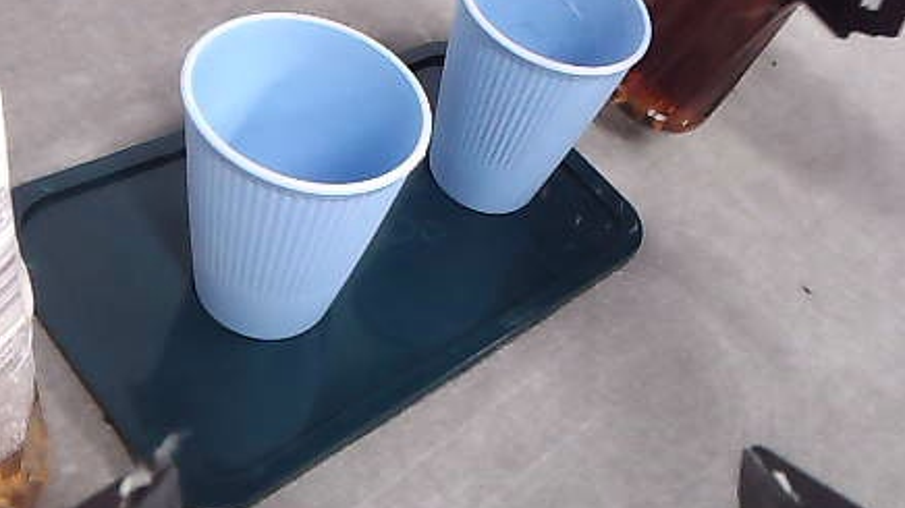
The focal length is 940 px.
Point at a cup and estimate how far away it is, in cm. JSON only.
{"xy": [306, 117], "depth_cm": 36.4}
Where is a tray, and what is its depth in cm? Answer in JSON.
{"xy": [453, 278], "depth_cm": 42.9}
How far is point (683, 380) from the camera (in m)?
0.437
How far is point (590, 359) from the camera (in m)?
0.429
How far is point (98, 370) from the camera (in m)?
0.353
